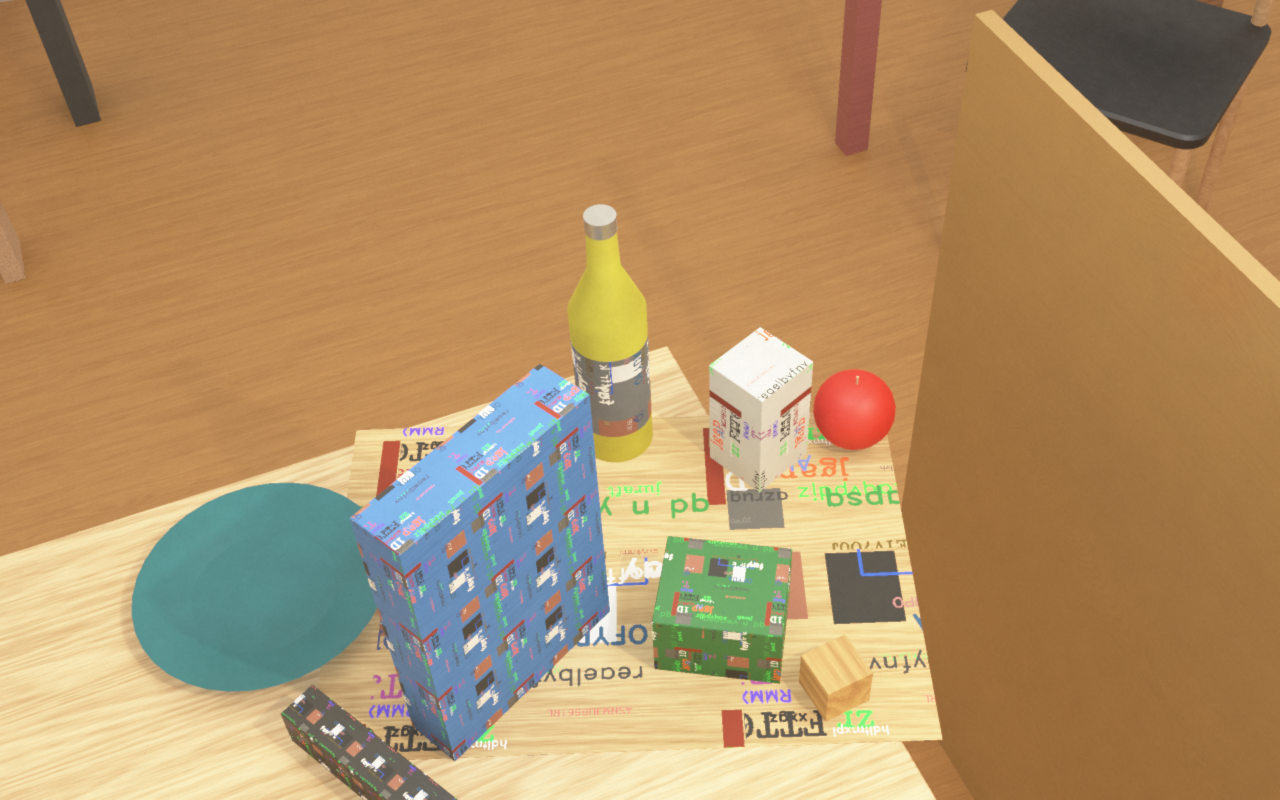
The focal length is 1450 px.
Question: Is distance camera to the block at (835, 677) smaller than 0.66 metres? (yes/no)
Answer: No

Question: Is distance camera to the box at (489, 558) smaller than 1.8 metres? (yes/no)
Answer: Yes

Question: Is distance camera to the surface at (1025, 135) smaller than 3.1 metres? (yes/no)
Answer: Yes

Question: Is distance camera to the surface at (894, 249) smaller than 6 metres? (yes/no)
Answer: Yes

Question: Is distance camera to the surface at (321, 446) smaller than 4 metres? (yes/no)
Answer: Yes

